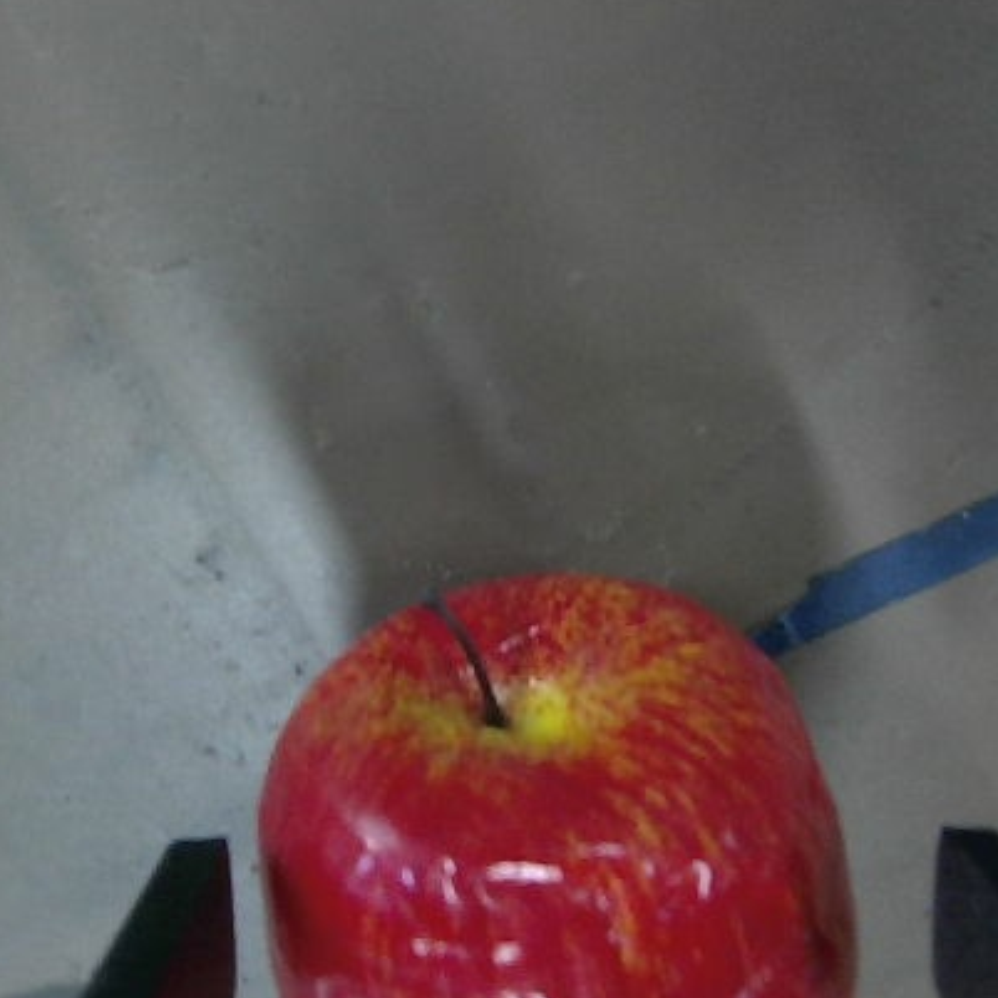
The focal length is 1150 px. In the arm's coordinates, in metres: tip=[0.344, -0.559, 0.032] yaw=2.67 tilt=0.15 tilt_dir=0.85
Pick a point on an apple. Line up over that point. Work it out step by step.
Apple: at (549, 820)
Spot straight below the gripper: (572, 744)
Offset right in the picture ≈ -0.004 m
Offset up in the picture ≈ 0.025 m (as if seen from straight overhead; perspective puts the point's pixel below the landing spot)
Picture right, in the arm's axes = (cos(yaw), sin(yaw)) = (cos(2.67), sin(2.67)) = (-0.891, 0.454)
Picture up, in the arm's axes = (-sin(yaw), cos(yaw)) = (-0.454, -0.891)
Move = offset right · picture right + offset up · picture up = -0.004 · (-0.891, 0.454) + 0.025 · (-0.454, -0.891) = (-0.008, -0.024) m
New position = tip + move = (0.344, -0.559) + (-0.008, -0.024) = (0.336, -0.583) m
Distance to move = √((-0.008)² + (-0.024)²) = 0.025 m
Lined up before the move (within 0.02 m)? 0.025 ≥ 0.02, so no
